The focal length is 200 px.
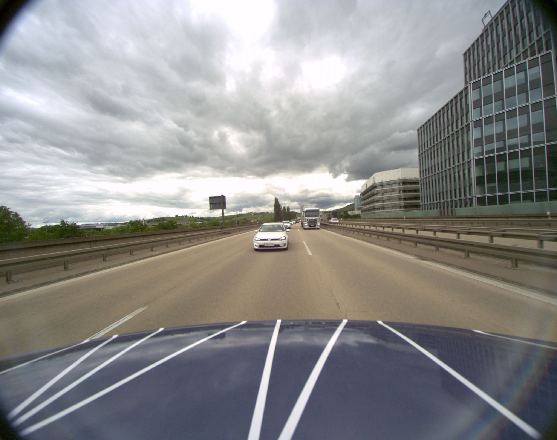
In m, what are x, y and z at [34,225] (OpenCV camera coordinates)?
(-80.62, 1.05, 64.34)

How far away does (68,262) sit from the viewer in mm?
6334

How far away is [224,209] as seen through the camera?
2357 cm

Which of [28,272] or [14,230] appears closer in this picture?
[28,272]

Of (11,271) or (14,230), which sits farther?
(14,230)

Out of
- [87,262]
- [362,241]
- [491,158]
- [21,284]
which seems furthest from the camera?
[491,158]

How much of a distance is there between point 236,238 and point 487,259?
16.9m

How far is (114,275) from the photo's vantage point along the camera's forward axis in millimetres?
6514

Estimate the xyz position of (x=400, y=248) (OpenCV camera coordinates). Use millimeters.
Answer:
(6009, 1294, 9716)

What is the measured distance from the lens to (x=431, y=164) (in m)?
59.9

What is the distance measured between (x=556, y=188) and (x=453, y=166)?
1748 centimetres

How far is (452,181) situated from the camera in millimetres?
51887

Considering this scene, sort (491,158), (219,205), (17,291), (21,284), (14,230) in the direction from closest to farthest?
1. (17,291)
2. (21,284)
3. (219,205)
4. (491,158)
5. (14,230)

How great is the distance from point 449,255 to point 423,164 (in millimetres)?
73046

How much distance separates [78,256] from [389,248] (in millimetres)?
12830

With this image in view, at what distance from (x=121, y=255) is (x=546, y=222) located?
29312 millimetres

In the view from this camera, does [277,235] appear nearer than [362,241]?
Yes

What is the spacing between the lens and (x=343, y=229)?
22102 mm

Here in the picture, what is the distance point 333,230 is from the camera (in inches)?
984

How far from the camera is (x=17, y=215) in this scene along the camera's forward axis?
60406 millimetres

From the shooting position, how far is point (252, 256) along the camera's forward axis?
365 inches

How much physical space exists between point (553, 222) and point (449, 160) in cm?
4705

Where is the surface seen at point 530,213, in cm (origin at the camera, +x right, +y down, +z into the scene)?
(2249, -79, 1754)
